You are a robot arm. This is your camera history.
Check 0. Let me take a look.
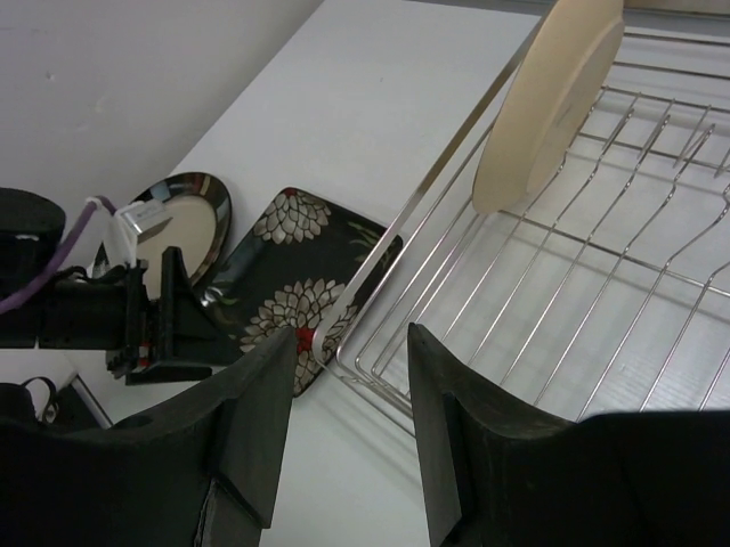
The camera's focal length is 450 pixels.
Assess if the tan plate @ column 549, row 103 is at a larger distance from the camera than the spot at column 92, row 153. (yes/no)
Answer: No
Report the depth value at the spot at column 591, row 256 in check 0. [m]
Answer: 0.397
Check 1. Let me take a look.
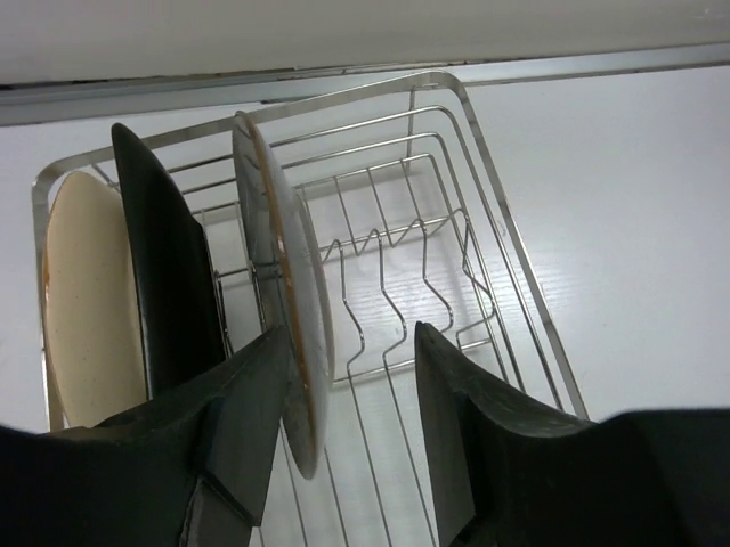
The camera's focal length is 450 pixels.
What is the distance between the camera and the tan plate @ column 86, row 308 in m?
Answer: 0.193
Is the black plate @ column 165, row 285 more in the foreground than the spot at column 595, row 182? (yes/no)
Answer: Yes
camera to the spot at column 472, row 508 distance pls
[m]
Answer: 0.071
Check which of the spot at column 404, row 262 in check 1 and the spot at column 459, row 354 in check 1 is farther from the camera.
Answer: spot at column 404, row 262 in check 1
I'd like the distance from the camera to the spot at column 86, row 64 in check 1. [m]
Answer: 0.433
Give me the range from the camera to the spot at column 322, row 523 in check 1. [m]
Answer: 0.346
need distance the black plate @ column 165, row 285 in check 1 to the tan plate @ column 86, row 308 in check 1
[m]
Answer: 0.037
